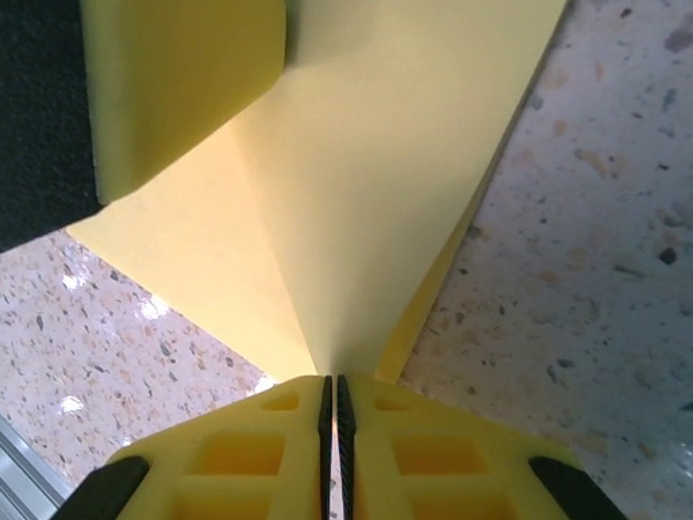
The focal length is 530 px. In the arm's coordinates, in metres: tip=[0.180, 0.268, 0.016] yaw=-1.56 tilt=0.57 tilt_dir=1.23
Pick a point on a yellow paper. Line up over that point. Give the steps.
Yellow paper: at (426, 4)
Going straight down, the gripper lands at: (362, 373)
Gap right in the picture ≈ 0.012 m
Gap up in the picture ≈ 0.066 m
Picture right, in the arm's axes = (cos(yaw), sin(yaw)) = (cos(-1.56), sin(-1.56)) = (0.011, -1.000)
Picture up, in the arm's axes = (-sin(yaw), cos(yaw)) = (1.000, 0.011)
Move = gap right * picture right + gap up * picture up = 0.012 * (0.011, -1.000) + 0.066 * (1.000, 0.011) = (0.066, -0.011) m
Target = tip + move = (0.180, 0.268) + (0.066, -0.011) = (0.246, 0.257) m
Length of the move = sqrt(0.066^2 + (-0.011)^2) = 0.067 m
Lined up already (within 0.02 m)? 0.067 >= 0.02, so no
